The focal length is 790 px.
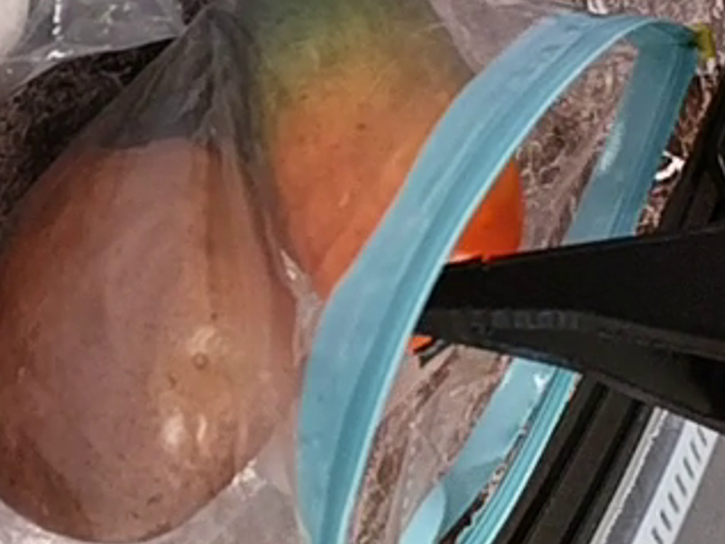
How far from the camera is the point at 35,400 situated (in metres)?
0.132

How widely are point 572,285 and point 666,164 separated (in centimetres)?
31.1

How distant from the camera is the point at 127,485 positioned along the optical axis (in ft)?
0.426

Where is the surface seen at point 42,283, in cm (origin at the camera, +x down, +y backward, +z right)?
(0.3, -14.0, -6.0)

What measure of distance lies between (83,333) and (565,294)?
8.2 cm

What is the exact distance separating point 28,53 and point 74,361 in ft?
0.189

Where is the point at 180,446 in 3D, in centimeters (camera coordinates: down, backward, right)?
(3.0, -13.1, -3.1)

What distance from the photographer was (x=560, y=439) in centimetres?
30.9

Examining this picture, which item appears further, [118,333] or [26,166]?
[26,166]

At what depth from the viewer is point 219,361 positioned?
0.439ft

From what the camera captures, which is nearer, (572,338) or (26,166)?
(572,338)

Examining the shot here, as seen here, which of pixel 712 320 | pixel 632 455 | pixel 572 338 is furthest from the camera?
pixel 632 455

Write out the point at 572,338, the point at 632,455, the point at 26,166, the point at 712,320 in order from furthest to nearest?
the point at 632,455
the point at 26,166
the point at 572,338
the point at 712,320

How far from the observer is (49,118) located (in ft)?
0.593

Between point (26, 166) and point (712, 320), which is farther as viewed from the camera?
point (26, 166)

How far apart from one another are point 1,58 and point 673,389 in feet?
0.438

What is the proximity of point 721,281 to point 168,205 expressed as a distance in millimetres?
95

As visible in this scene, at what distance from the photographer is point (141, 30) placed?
0.141 meters

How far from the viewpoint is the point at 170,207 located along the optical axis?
5.54 inches

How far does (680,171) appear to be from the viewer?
396mm

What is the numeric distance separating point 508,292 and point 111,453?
0.072 meters

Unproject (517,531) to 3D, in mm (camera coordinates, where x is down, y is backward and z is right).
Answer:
(100, -290, 60)

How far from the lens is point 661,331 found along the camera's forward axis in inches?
3.93
